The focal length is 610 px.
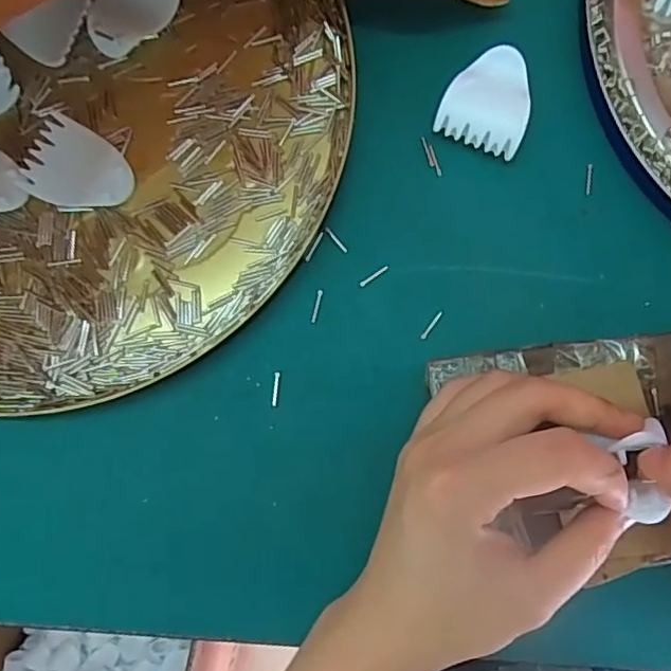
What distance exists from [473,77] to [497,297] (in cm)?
10.2

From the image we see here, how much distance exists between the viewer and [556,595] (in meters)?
0.208

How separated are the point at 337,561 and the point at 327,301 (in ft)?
0.389

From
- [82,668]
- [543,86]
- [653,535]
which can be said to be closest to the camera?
[653,535]

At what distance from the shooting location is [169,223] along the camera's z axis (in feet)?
0.979

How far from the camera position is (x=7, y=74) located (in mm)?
310

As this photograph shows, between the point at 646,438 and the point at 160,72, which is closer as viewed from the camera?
the point at 646,438

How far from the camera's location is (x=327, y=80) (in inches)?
11.93

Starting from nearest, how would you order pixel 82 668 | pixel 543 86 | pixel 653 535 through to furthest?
pixel 653 535, pixel 543 86, pixel 82 668

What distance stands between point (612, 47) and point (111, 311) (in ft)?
0.891

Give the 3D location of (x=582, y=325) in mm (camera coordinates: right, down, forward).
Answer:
(117, -5, 281)

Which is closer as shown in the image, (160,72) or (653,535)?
(653,535)

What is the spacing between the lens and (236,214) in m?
0.297

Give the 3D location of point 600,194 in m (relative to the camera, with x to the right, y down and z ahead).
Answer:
(0.127, -0.068, 0.287)

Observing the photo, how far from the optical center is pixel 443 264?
0.286 m

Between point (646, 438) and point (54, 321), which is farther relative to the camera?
point (54, 321)

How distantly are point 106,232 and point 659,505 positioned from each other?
0.876ft

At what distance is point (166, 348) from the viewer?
0.946 ft

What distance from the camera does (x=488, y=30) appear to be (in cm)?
29.1

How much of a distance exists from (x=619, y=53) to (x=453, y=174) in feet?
0.329

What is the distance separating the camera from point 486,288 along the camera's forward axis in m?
0.283

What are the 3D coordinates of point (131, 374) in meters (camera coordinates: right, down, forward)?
(-0.093, 0.018, 0.287)
